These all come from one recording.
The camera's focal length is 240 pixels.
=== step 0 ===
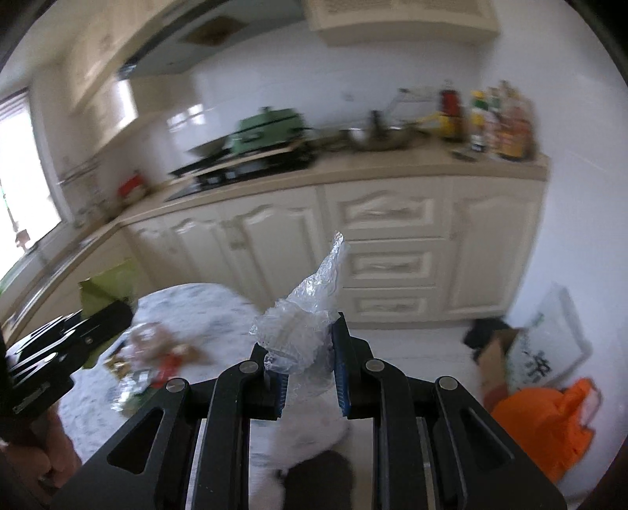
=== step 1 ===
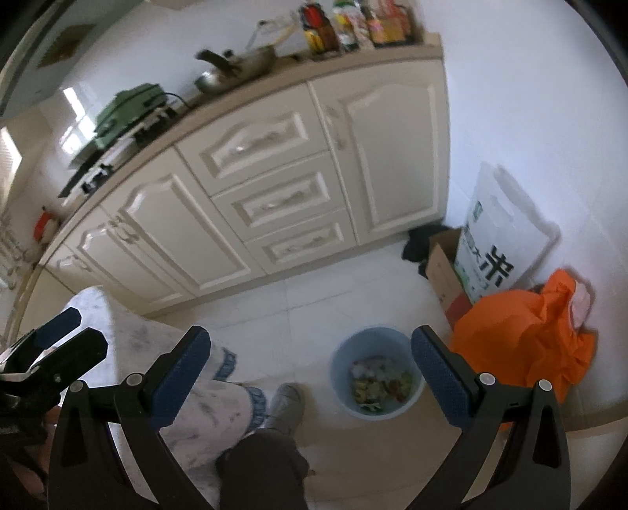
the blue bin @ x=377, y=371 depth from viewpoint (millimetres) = 698
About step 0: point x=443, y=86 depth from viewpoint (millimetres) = 823
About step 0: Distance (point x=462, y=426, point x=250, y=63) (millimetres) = 1493
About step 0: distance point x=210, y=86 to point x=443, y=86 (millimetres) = 1288
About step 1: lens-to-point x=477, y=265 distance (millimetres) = 536
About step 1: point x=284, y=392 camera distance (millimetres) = 749
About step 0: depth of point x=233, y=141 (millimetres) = 835
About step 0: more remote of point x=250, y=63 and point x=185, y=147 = point x=185, y=147
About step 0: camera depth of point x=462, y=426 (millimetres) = 46
